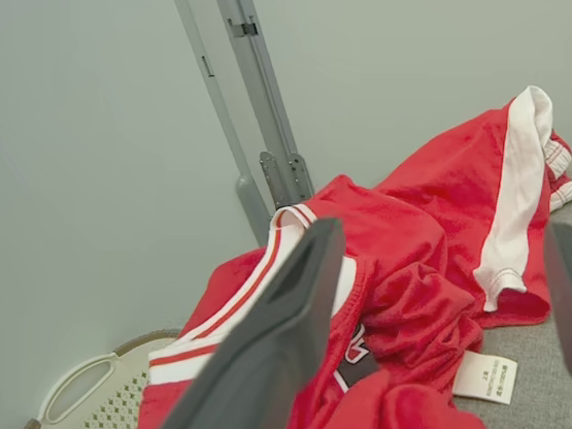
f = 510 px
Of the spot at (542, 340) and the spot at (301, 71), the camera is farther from the spot at (301, 71).
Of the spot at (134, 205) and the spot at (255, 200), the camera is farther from the spot at (255, 200).
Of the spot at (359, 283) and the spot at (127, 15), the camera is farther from the spot at (127, 15).
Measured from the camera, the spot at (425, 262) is 0.287 metres away.
